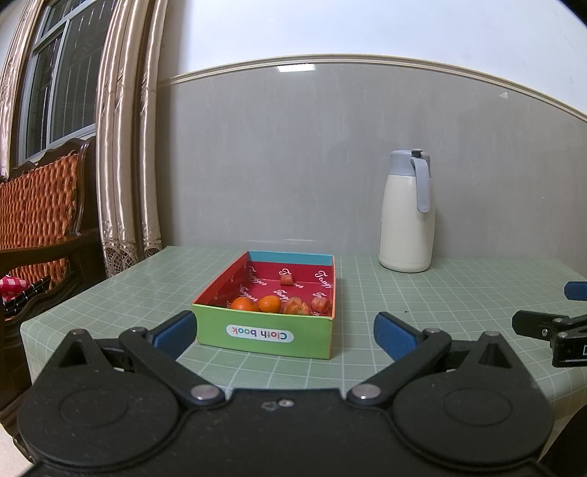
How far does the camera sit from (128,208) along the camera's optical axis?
2.273 feet

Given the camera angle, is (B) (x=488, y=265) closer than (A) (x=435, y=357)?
No

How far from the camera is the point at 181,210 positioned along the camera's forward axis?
80.7 cm

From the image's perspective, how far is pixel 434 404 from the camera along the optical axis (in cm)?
5.0

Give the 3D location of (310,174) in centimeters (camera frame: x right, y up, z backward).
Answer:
(6.1, 19.7, -70.7)

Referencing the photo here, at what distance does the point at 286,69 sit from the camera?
25.47 inches

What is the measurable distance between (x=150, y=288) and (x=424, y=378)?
0.518 meters

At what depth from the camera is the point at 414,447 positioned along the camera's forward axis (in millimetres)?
39

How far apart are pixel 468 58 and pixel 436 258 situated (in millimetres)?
629

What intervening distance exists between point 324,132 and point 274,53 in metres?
0.300

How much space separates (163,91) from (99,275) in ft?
2.113

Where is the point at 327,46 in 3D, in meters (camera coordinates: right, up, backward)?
(0.114, 0.580, -0.621)

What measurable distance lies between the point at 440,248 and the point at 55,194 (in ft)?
4.184

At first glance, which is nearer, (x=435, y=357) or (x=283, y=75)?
(x=435, y=357)

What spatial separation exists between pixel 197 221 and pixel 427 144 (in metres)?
0.699

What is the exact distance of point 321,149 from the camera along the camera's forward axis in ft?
2.248

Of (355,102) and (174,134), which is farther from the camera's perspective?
(174,134)

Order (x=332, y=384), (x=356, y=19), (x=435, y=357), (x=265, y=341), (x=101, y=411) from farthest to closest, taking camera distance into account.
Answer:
1. (x=356, y=19)
2. (x=265, y=341)
3. (x=332, y=384)
4. (x=435, y=357)
5. (x=101, y=411)

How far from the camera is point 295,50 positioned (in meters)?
0.643

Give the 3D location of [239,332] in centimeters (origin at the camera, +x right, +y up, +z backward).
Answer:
(-5.6, -9.7, -30.3)

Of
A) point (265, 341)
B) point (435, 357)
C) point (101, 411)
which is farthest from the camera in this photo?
point (265, 341)

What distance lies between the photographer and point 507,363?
6.5 centimetres

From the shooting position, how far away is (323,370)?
28.0cm
